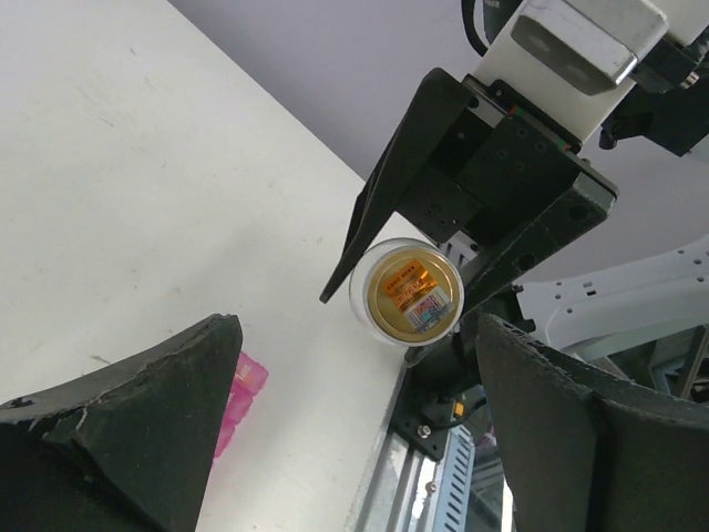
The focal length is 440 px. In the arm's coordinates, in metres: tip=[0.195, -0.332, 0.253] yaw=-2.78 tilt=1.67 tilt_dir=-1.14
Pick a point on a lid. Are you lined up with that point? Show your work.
Lid: at (414, 290)
Going straight down, the gripper lands at: (148, 505)
Error right in the image ≈ 0.024 m
Error up in the image ≈ 0.024 m
Image right, in the arm's axes = (cos(yaw), sin(yaw)) = (cos(-2.78), sin(-2.78)) = (-0.935, -0.354)
Image up, in the arm's axes = (-sin(yaw), cos(yaw)) = (0.354, -0.935)
Move = error right * image right + error up * image up = 0.024 * (-0.935, -0.354) + 0.024 * (0.354, -0.935) = (-0.014, -0.031) m
Goal = tip + move = (0.195, -0.332) + (-0.014, -0.031) = (0.181, -0.363) m
Distance to move = sqrt((-0.014)^2 + (-0.031)^2) = 0.034 m
Lined up (within 0.02 m)? 0.034 >= 0.02, so no
